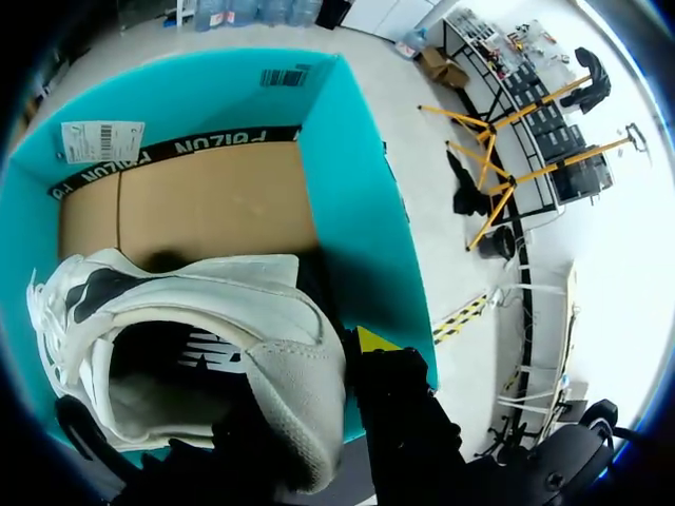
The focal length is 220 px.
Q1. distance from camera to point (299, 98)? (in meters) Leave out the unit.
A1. 0.19

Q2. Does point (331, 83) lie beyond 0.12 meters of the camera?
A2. Yes.

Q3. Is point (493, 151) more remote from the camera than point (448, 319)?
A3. Yes.

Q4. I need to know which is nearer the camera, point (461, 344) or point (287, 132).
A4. point (287, 132)

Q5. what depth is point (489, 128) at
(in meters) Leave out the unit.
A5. 1.37

